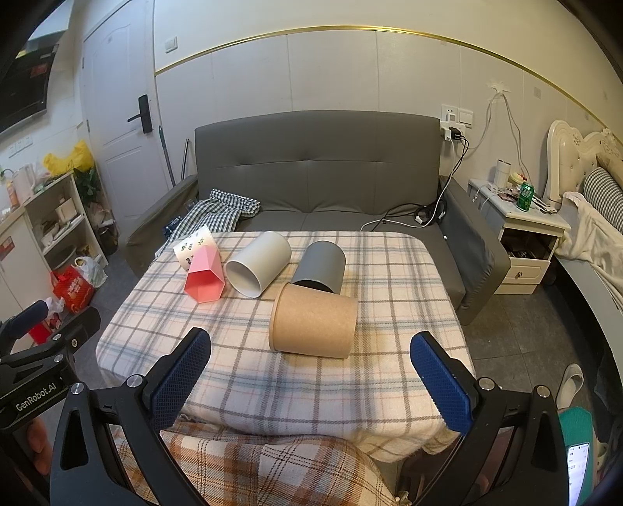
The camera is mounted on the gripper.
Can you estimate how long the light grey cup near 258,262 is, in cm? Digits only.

11.6

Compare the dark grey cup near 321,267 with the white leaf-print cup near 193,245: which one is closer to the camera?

dark grey cup

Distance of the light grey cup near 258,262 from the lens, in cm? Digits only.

34.1

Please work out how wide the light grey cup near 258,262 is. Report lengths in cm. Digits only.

6.7

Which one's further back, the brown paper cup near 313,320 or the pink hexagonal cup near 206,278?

pink hexagonal cup

